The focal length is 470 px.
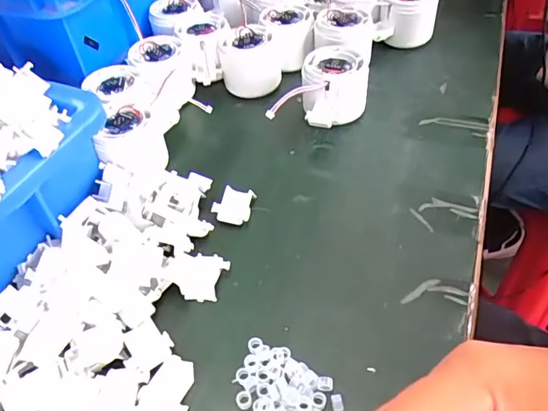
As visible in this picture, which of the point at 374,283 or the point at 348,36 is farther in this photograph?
the point at 348,36

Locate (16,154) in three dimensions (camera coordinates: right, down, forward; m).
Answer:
(-0.165, -0.033, 0.301)

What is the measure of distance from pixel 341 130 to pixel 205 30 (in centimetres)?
17.6

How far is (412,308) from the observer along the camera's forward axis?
30.1 centimetres

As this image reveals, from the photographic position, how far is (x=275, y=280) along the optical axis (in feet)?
1.06

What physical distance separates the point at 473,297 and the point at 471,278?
0.01 meters

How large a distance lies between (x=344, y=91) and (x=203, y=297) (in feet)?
0.71

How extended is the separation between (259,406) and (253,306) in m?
0.07

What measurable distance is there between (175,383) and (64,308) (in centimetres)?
8.2

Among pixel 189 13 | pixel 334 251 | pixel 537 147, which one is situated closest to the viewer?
pixel 334 251

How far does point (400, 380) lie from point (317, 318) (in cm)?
6.2

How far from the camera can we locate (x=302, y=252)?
0.34m

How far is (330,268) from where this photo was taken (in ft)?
1.09

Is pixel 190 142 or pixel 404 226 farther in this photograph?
pixel 190 142

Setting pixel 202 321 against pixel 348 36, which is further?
pixel 348 36

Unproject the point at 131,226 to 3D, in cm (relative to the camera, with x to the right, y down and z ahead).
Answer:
(-10.1, 1.5, 33.3)

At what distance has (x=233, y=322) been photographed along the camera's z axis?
0.30m

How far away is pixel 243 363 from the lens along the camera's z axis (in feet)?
0.92

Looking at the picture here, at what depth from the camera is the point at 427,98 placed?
0.45 m

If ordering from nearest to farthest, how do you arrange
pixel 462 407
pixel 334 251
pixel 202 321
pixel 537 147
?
pixel 462 407
pixel 202 321
pixel 334 251
pixel 537 147

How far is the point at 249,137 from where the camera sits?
44.2 centimetres

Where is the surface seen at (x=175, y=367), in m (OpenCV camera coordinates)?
(-0.059, 0.097, 0.282)

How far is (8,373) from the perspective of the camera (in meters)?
0.27
